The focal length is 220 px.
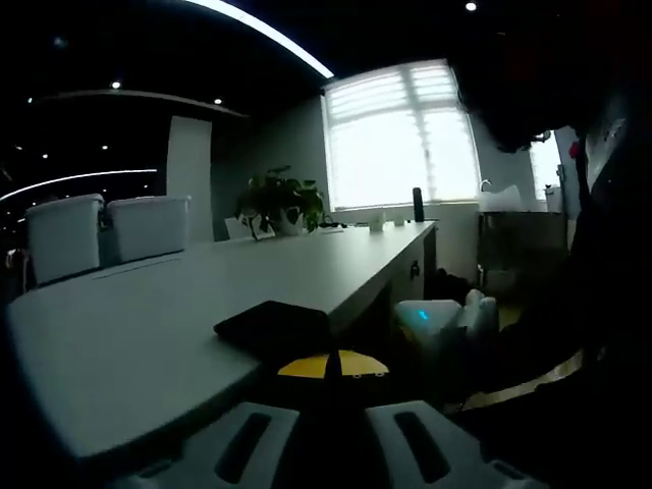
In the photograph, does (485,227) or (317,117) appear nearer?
(485,227)

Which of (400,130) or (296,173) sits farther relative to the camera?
(296,173)

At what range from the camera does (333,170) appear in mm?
2507

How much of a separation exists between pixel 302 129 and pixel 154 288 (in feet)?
9.599

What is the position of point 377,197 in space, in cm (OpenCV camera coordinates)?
(49.4, -56.3, 229.5)

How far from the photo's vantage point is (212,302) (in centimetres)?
16.9

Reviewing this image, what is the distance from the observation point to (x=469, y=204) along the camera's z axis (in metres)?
1.787

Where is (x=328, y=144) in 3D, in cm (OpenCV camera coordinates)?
(-5.4, -130.1, 246.8)

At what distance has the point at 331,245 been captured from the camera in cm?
49.6

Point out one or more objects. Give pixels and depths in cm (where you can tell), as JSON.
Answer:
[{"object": "black desk clamp", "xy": [275, 329], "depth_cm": 10.2}, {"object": "long white desk", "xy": [153, 326]}, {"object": "potted plant", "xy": [280, 212], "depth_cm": 91.0}]

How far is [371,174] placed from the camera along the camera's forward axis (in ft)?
7.500

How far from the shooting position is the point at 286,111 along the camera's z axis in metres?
2.676

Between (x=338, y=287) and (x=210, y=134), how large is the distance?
11.776 ft

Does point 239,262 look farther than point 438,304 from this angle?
Yes

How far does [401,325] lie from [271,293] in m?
0.115

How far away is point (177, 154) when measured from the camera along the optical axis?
7.193 feet

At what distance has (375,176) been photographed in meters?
2.265

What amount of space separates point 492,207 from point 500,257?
43.6 cm
